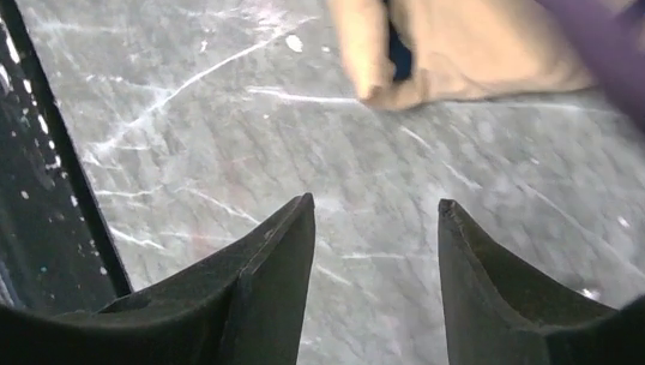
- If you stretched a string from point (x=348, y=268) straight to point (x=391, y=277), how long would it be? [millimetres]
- 22 millimetres
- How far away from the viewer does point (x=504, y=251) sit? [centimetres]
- 9.9 centimetres
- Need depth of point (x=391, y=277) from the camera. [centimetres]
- 25.8 centimetres
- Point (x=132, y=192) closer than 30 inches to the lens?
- yes
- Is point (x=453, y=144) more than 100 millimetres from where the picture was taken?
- yes
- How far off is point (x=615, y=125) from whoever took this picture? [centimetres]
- 21.2 centimetres
